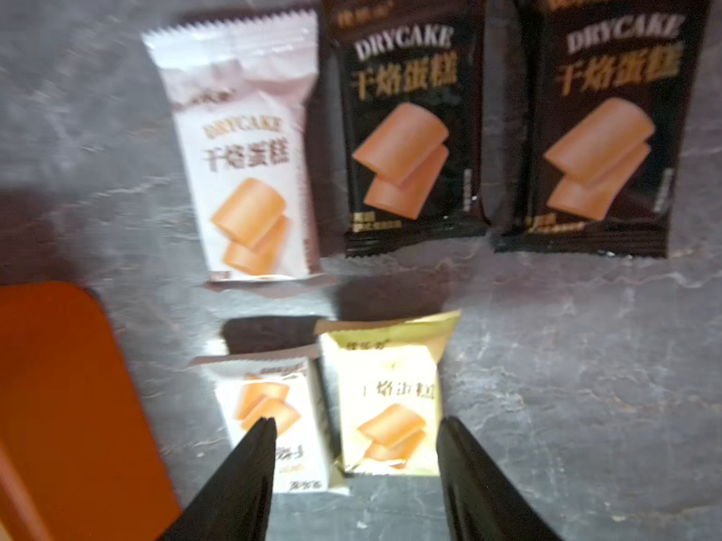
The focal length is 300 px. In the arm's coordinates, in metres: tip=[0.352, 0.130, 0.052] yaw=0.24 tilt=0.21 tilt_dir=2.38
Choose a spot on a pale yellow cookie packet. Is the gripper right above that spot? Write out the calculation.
Pale yellow cookie packet: pixel (387, 397)
Going straight down, the gripper lands at: (363, 377)
Error right in the image ≈ 0.010 m
Error up in the image ≈ -0.009 m
Image right, in the arm's axes = (cos(yaw), sin(yaw)) = (cos(0.24), sin(0.24)) = (0.971, 0.238)
Image up, in the arm's axes = (-sin(yaw), cos(yaw)) = (-0.238, 0.971)
Move = error right * image right + error up * image up = 0.010 * (0.971, 0.238) + (-0.009) * (-0.238, 0.971) = (0.012, -0.006) m
New position = tip + move = (0.352, 0.130) + (0.012, -0.006) = (0.364, 0.124) m
Length of the move = sqrt(0.012^2 + (-0.006)^2) = 0.013 m
Lined up (within 0.02 m)? 0.013 < 0.02, so yes
